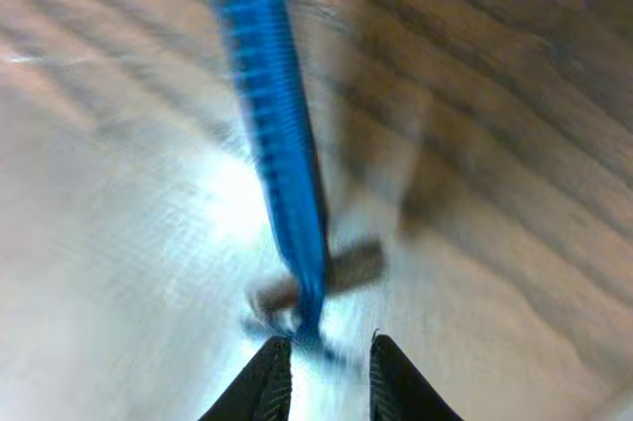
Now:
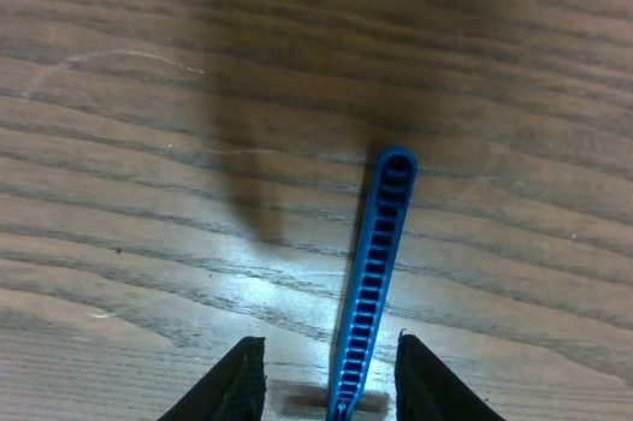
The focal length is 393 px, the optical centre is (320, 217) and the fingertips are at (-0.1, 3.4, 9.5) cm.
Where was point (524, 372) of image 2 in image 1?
[486, 307]
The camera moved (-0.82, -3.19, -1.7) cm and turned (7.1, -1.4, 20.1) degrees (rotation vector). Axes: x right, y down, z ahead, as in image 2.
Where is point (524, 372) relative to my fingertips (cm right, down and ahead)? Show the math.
Same point in image 1: (486, 307)
Lens distortion: small
Without the rotation = (486, 307) rotated by (-7.1, 1.4, -20.1) degrees = (532, 292)
Parallax in y = 292 − 372 = -80 px
Pixels from centre = 292 − 217 = 75 px
Depth = (focal length × move down − pixels from centre × move ahead) / parallax = (393 × (-3.19) − 75 × (-1.7)) / (-80) = (-1253.67 − (-127.5)) / (-80) = -1126.17 / (-80) = 14.1 cm
Right of the camera = (x − centre x) × depth / focal length = (524 − 320) × 14.1 / 393 = 7.3 cm
Down from the camera = (y − centre y) × depth / focal length = (372 − 217) × 14.1 / 393 = 5.6 cm
From the fingertips = (right, down, depth) − fingertips = (7.3, 5.6, 14.1) − (-0.1, 3.4, 9.5) = (7.4, 2.2, 4.6) cm
Would the fingertips close on that exact spot? no
